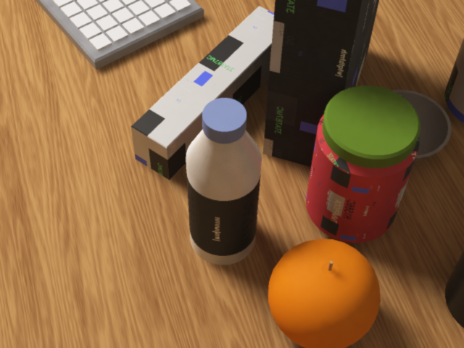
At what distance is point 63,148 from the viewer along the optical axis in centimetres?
69.9

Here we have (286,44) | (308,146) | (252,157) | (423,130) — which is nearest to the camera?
(252,157)

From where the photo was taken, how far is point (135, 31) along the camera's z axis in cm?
76.7

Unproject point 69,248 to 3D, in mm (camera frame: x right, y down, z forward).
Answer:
(-134, 62, 638)

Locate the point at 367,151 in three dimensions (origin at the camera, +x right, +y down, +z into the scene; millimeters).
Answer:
(97, -16, 552)

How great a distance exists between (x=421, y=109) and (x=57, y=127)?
0.338 m

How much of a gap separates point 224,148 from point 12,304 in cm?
22.1

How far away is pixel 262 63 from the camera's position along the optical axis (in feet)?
2.362

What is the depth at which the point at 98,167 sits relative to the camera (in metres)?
0.687

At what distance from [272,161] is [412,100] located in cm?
14.5

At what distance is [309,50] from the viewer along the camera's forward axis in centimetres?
57.9

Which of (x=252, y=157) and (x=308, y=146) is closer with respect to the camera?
(x=252, y=157)

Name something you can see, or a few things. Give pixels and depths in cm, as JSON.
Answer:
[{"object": "jar", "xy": [362, 162], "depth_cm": 55.6}]

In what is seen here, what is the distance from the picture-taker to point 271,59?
0.600 metres

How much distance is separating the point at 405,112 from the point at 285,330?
0.184m

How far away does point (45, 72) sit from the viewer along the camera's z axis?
2.475ft

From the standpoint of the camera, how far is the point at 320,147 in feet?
1.899

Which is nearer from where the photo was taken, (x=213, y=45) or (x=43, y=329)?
(x=43, y=329)
